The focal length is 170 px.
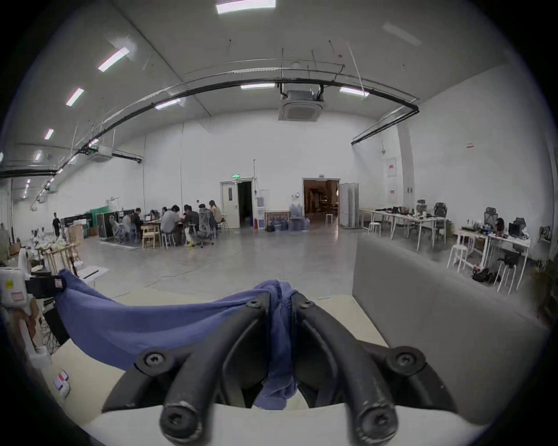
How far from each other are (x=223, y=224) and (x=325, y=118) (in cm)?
649.3

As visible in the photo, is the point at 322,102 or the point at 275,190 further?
the point at 275,190

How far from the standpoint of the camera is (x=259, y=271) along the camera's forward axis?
2.83 meters

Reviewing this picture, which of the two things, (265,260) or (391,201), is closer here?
(265,260)

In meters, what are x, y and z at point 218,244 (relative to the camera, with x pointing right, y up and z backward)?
(-1.766, -0.627, -4.590)

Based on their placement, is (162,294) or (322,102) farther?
(322,102)

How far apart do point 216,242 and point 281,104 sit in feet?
13.63

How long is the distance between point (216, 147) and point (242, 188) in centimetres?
217.5

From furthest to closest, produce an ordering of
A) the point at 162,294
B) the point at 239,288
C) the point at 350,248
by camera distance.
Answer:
the point at 350,248 → the point at 239,288 → the point at 162,294

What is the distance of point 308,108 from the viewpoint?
10.101ft

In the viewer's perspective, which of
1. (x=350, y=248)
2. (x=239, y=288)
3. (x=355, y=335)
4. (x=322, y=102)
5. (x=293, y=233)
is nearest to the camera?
(x=355, y=335)

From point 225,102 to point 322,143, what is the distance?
4.47 metres

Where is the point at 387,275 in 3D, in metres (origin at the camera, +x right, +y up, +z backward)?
(0.545, -0.263, -0.689)

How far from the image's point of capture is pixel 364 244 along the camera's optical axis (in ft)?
3.13

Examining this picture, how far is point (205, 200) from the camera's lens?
21.967ft

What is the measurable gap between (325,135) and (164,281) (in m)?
7.57

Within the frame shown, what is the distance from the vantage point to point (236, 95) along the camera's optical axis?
4.91 meters

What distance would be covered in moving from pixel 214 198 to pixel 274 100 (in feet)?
15.93

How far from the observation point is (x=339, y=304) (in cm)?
103.0

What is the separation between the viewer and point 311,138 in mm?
6467

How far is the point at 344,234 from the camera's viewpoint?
541.7cm

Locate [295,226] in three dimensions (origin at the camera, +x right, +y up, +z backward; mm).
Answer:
(627, -131, -6241)

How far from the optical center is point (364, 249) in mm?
948
